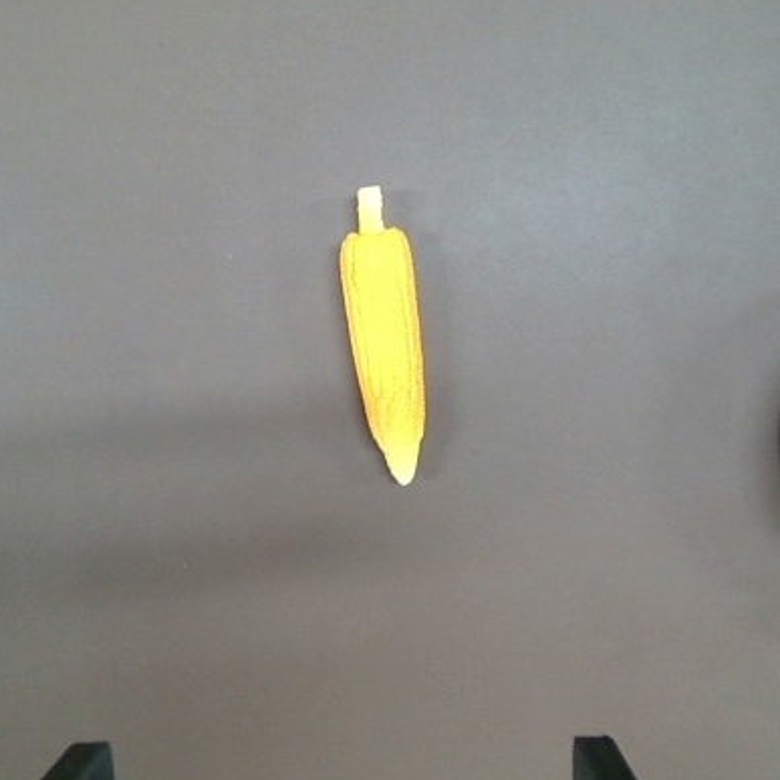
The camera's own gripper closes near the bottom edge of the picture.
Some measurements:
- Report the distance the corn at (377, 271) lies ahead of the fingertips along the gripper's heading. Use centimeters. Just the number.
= 38.7
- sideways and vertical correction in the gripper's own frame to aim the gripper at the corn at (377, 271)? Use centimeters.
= 0.1 right and 14.8 up
